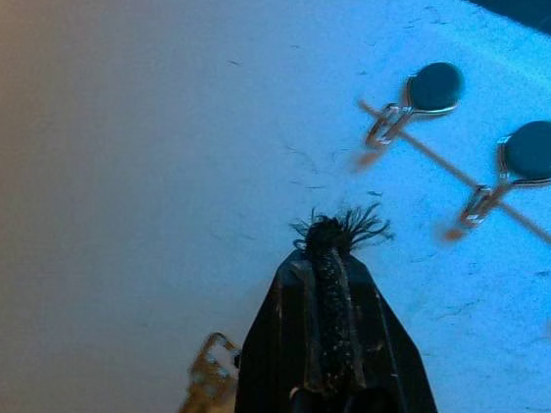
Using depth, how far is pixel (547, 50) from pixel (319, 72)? Around 3.3 inches.
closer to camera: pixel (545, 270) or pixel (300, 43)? Pixel (545, 270).
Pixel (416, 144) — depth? Around 5.7 inches.
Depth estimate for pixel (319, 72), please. Around 6.9 inches.
